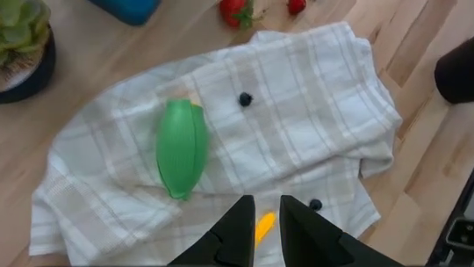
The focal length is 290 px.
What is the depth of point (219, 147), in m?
0.293
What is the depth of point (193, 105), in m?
0.257
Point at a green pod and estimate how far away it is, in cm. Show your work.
Pixel: (183, 137)
Edge pixels: (182, 99), (182, 198)
Apparent span = 198 - 99 = 99 px
Real span ≈ 8.9 cm
Depth = focal length × real span / apparent span = 290 × 8.9 / 99 = 26.1 cm
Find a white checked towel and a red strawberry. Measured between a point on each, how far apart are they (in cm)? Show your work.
White checked towel: pixel (295, 144), depth ≈ 33.1 cm
Red strawberry: pixel (235, 18), depth ≈ 32.0 cm
Difference in the image plane ≈ 15.8 cm
Depth difference = 33.1 - 32.0 = 1.1 cm
Straight-line distance = √(difference in the image plane² + depth difference²) = √(15.8² + 1.1²) = 15.8 cm
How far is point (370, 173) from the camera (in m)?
0.372
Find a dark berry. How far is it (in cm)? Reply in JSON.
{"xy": [245, 99], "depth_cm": 30.1}
